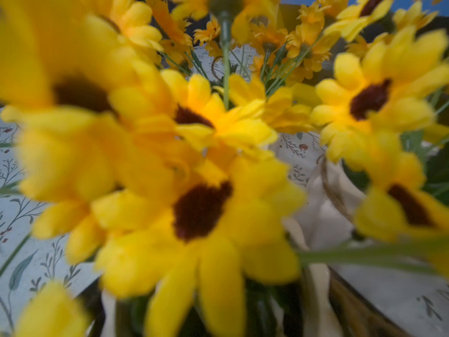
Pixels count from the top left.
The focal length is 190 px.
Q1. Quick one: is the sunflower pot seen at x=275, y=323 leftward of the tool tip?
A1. no

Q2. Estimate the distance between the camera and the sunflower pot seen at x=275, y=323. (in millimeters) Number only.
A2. 74

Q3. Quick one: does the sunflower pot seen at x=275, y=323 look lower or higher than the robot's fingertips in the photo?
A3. lower

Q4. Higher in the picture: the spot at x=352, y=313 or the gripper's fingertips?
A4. the gripper's fingertips

